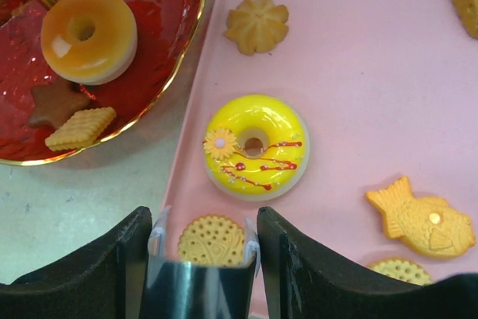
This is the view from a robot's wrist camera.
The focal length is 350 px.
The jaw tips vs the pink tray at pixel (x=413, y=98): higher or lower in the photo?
Lower.
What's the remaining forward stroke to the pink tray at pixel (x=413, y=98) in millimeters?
99 millimetres.
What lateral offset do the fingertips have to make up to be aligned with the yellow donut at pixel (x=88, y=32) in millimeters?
Left 81 millimetres.
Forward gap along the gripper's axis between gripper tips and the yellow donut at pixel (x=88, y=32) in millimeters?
144 millimetres.
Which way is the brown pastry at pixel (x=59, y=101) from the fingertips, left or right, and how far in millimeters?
Left 107 millimetres.
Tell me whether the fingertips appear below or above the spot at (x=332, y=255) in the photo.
Above.
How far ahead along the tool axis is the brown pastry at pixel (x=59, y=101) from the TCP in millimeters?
120 millimetres.
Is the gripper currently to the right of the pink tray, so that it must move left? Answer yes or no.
No.
